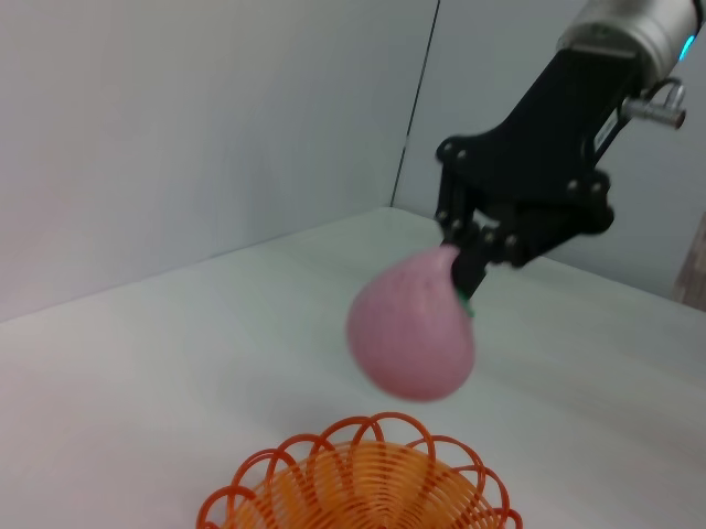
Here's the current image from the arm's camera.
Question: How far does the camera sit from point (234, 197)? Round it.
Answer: Approx. 64 cm

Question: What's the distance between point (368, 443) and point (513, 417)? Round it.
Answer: Approx. 17 cm

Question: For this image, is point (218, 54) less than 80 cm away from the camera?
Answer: Yes

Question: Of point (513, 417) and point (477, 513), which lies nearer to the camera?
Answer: Point (477, 513)

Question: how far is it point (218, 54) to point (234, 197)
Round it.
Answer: Approx. 14 cm

